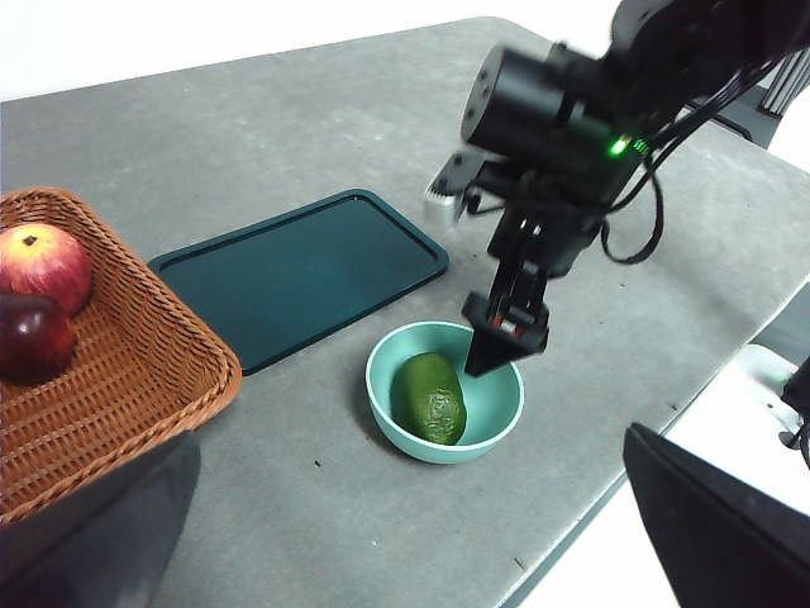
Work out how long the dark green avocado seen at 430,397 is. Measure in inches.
2.9 in or so.

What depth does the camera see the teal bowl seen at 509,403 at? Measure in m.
Roughly 0.440 m from the viewpoint.

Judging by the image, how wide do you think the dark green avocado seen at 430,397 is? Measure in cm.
Looks like 4.8 cm.

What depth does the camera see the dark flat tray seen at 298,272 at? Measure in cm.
Depth: 56.6 cm.

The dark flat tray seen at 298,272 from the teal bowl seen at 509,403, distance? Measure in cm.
Best guess: 25.0 cm.

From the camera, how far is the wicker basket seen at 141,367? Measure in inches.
Somewhere near 17.7 in.

